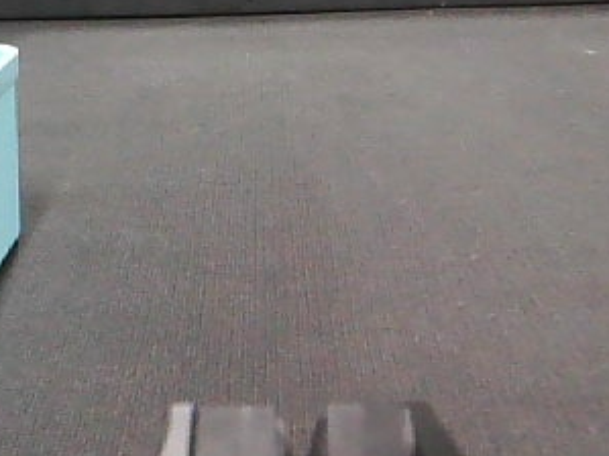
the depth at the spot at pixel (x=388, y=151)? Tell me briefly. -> Looks like 0.633 meters.
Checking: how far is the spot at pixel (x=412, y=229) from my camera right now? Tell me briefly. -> Somewhere near 0.531 meters.
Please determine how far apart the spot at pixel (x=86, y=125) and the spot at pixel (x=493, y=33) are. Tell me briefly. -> I'd say 0.381 meters.
